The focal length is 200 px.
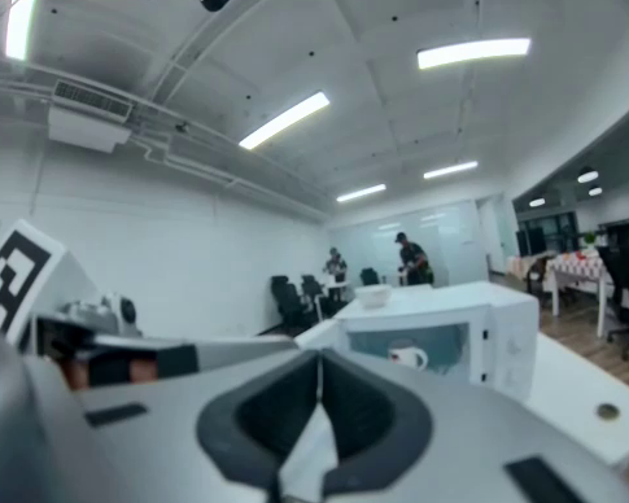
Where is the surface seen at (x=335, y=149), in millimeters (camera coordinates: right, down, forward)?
(478, -2381, 4255)

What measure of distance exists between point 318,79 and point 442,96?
7.428 ft

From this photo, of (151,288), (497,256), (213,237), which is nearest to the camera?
(151,288)

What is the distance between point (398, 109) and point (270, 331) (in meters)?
5.08

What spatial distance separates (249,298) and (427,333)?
138.06 inches

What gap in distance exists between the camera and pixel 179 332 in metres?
2.43

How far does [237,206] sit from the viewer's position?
374.9 cm

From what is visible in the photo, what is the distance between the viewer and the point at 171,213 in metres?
2.64

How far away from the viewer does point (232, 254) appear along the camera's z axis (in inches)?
137.12

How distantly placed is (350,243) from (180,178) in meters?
4.74

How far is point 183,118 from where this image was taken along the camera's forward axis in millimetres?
1792

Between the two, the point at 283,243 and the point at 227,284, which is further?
the point at 283,243

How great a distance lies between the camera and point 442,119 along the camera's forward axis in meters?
3.20

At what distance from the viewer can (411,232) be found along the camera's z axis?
5079 mm

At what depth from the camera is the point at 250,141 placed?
2295mm

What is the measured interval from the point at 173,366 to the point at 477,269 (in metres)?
5.85

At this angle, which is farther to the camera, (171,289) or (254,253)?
(254,253)

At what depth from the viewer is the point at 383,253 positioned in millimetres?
5454

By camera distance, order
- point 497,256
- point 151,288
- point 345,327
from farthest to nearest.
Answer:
point 497,256 → point 151,288 → point 345,327

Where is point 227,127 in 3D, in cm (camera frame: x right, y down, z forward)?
(-155.1, -221.5, 299.8)

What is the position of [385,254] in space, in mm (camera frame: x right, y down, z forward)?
(2049, 88, 5404)

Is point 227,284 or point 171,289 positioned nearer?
point 171,289

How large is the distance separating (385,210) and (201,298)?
5.12m
